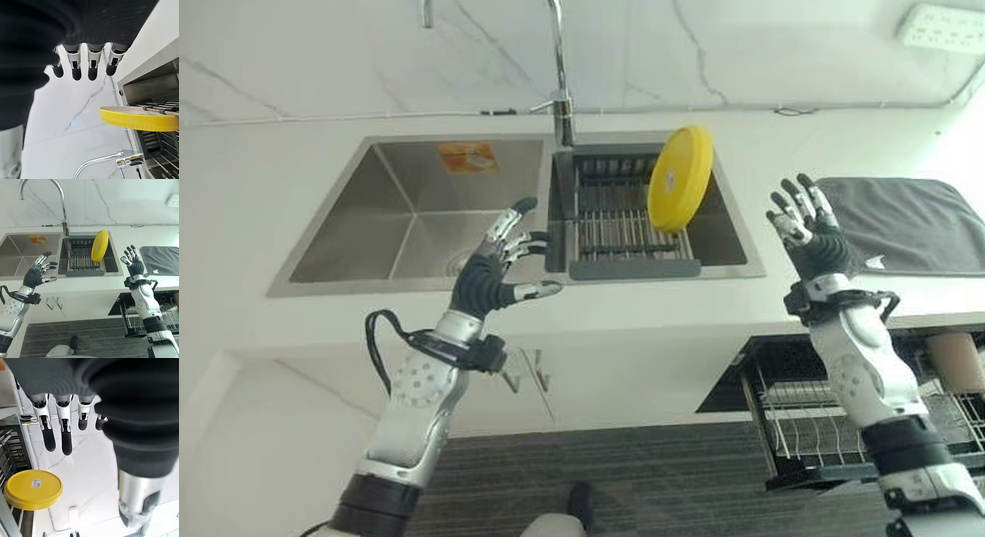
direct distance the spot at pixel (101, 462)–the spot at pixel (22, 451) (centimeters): 51.4
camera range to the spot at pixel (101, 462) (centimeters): 82.1
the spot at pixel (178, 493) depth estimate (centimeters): 127.2
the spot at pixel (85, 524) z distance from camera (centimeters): 103.3
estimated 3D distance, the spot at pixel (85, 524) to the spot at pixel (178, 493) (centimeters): 102.2
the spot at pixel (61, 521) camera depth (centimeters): 92.4
